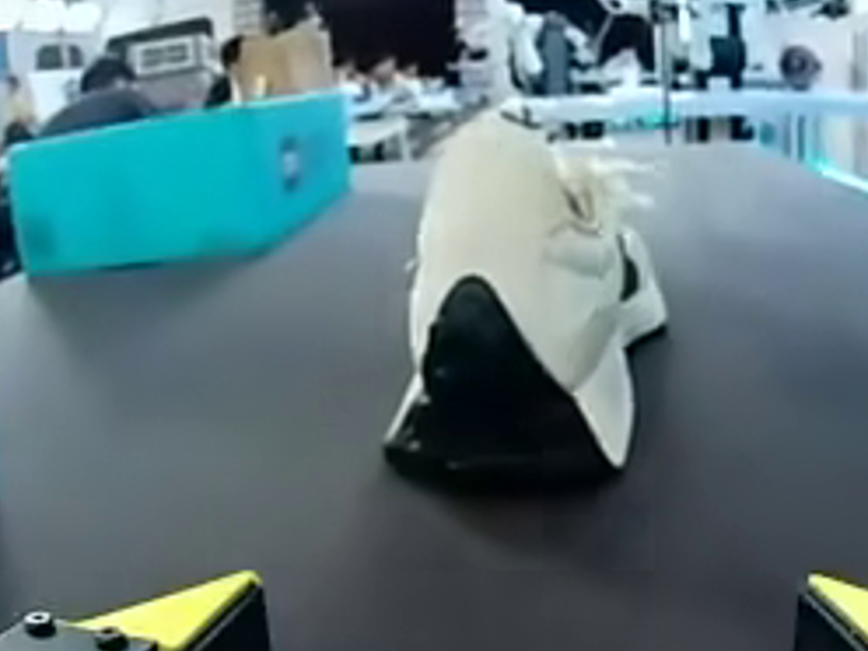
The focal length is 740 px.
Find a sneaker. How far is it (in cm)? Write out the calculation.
Pixel: (537, 288)
Opposite edges: (510, 484), (560, 162)
Size in the image = √((560 - 510)² + (484 - 162)²) = 326 px
True size ≈ 11.4 cm
Depth = focal length × true size / size in the image = 740 × 11.4 / 326 = 25.9 cm
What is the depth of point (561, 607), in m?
0.202
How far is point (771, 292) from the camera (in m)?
0.468
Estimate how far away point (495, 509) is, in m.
0.253
